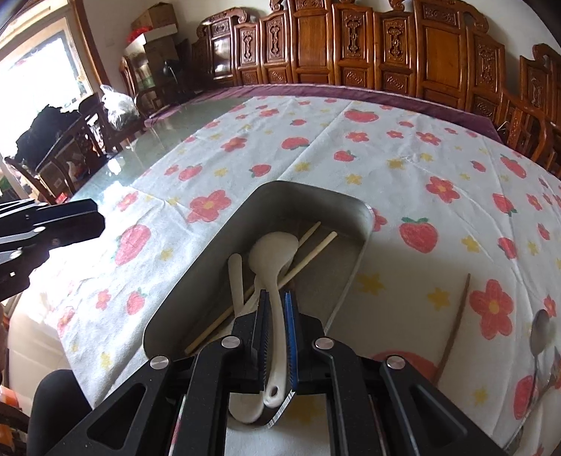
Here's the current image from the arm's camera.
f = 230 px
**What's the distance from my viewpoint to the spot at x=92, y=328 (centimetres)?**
20.6 centimetres.

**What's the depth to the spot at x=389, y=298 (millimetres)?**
188 millimetres.

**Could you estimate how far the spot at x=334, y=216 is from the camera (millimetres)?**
229 millimetres.

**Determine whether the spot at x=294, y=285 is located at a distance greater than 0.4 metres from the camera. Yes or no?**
No.

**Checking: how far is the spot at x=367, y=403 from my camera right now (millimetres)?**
47 millimetres.

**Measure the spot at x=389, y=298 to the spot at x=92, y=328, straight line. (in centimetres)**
35.8 centimetres.

